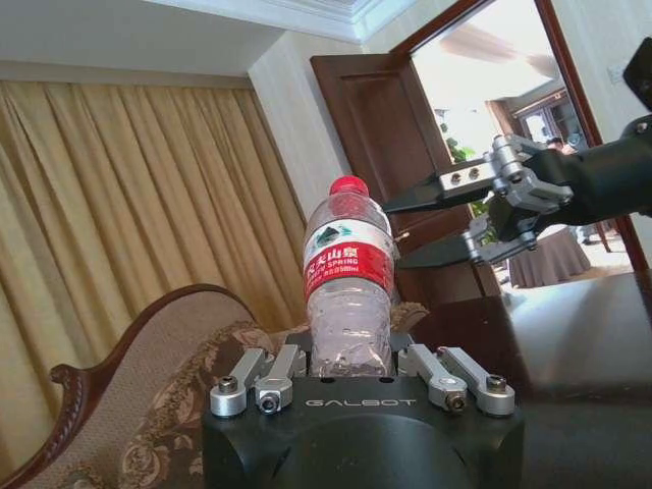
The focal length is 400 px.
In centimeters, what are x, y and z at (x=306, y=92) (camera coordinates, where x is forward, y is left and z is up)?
(231.0, 12.1, 91.0)

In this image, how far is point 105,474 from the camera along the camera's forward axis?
1248 mm

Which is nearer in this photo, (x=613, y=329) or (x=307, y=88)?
(x=613, y=329)

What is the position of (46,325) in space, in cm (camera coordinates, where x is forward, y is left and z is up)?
(180.2, 126.9, -34.1)

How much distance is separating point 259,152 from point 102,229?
1.288 meters

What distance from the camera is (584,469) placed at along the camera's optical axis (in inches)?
12.26

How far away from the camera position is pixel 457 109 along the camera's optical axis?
273.2cm

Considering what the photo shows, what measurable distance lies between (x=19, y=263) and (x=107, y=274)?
1.231 feet

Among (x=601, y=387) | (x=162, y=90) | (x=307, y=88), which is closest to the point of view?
(x=601, y=387)

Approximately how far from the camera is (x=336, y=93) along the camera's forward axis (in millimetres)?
2232

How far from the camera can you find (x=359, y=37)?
282.3cm

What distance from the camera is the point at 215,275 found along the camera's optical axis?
249.5 centimetres

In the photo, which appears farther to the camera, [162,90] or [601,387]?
[162,90]

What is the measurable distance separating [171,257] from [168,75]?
3.739 feet

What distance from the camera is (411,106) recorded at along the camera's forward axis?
8.431ft

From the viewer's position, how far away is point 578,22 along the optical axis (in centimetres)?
197.6

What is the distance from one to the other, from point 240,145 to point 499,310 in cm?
254.2
